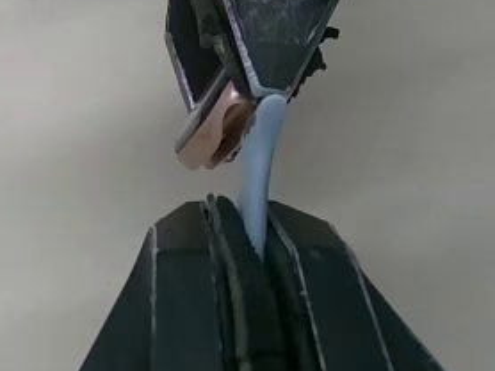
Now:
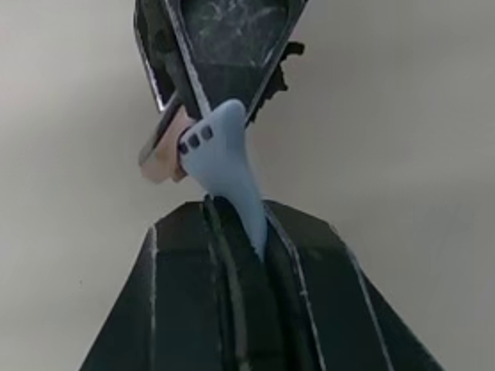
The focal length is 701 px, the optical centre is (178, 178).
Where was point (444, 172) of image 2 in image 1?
[448, 179]
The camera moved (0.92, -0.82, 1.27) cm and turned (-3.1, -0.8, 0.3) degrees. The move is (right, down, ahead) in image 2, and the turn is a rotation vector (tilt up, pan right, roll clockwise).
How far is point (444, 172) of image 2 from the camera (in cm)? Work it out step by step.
Same point in image 1: (448, 179)
Lens distortion: small
Without the rotation = (448, 179) rotated by (3.1, 0.8, -0.3) degrees = (460, 139)
Parallax in y = 139 - 172 = -33 px
Pixels from centre = 139 - 178 = -39 px
Depth = (focal length · move down - pixels from centre · move ahead) / parallax = (701 · (-0.82) - (-39) · 1.27) / (-33) = (-574.82 - (-49.53)) / (-33) = -525.29 / (-33) = 15.9 cm
